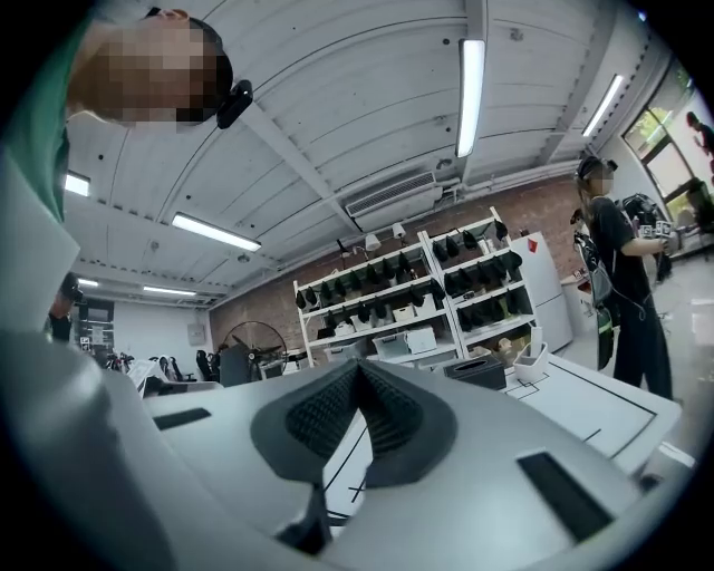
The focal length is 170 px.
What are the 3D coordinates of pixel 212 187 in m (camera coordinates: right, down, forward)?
(-1.779, -1.125, 1.515)

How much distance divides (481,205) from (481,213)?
0.536 ft

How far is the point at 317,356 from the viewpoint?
3.04 metres

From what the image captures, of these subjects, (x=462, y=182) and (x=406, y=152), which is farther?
(x=462, y=182)

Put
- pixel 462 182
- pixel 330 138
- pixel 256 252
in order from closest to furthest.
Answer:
pixel 330 138 < pixel 462 182 < pixel 256 252

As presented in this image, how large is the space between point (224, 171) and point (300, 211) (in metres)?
1.25

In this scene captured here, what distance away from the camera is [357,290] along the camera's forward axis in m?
2.36

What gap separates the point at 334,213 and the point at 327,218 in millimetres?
159

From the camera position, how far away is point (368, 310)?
2222 millimetres

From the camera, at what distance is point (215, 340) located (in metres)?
4.62

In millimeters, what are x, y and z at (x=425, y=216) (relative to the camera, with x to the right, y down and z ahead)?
(1192, -1145, 2827)

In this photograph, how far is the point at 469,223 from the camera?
2.55 m

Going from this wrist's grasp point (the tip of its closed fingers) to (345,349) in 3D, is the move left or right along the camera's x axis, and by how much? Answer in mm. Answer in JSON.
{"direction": "left", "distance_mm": 183}

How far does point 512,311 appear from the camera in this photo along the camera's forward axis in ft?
5.17

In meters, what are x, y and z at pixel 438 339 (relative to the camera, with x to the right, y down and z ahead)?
(1.135, 0.842, 2.211)

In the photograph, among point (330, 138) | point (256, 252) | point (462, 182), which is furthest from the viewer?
point (256, 252)

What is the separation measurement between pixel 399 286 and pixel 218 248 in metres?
3.29

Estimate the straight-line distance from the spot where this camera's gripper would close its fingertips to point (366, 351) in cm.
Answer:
276.0

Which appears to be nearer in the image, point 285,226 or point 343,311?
point 343,311

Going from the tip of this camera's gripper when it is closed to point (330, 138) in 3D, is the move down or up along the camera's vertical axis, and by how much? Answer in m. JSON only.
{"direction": "up", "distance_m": 1.576}

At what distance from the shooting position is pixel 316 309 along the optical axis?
109.88 inches

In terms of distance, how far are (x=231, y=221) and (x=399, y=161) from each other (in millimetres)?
2634

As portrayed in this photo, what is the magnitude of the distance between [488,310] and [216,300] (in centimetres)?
703.4

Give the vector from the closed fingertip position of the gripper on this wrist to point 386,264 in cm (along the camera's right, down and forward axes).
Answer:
(36.3, -25.8, 207.4)

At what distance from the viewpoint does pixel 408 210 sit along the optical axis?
8.601 ft

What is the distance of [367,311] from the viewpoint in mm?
2208

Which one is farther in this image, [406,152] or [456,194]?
[456,194]
